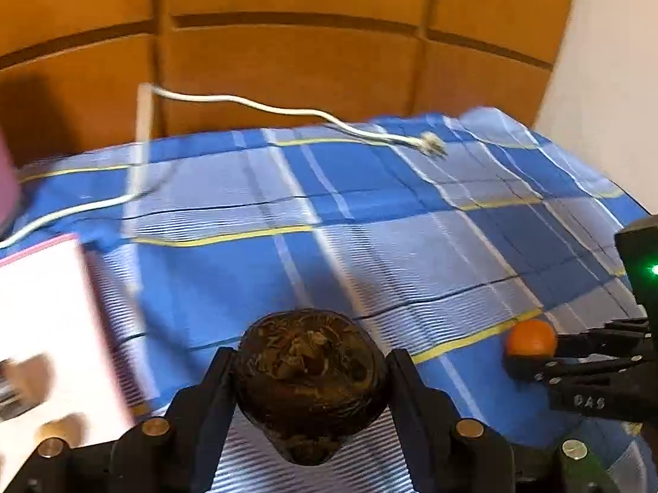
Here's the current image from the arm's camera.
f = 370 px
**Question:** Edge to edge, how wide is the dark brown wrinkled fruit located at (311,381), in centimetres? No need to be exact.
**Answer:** 4cm

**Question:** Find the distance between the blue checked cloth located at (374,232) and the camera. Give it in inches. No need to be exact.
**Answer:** 14in

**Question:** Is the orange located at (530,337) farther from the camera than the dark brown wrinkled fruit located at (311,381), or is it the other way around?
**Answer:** the orange

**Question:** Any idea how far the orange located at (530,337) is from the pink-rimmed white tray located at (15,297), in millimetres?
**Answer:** 407mm

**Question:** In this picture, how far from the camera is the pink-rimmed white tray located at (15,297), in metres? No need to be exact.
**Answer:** 0.23m

